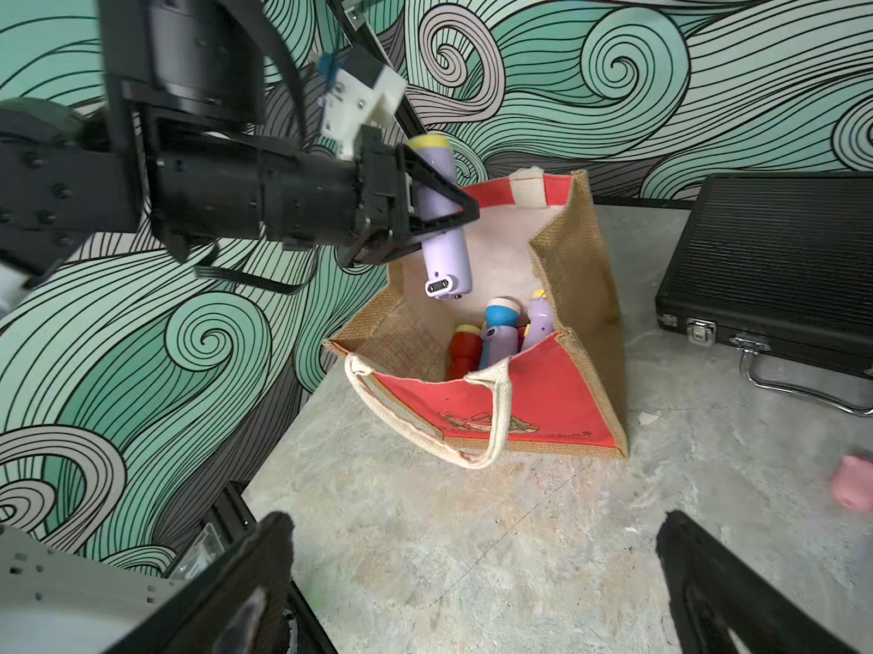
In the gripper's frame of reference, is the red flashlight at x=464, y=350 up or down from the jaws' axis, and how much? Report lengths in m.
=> 0.180 m down
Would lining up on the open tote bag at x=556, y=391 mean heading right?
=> Yes
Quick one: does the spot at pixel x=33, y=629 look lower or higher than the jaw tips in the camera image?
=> Lower
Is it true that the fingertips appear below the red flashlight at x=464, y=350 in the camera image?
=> Yes
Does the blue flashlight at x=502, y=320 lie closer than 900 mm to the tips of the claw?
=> Yes
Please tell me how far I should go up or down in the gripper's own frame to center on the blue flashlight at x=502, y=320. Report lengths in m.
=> 0.135 m down
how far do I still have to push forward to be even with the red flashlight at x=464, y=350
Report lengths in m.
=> 0.395 m
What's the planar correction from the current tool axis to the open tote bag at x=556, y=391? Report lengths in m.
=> 0.074 m right, 0.099 m down
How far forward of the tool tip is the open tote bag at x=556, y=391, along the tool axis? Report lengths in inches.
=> 7.6 in
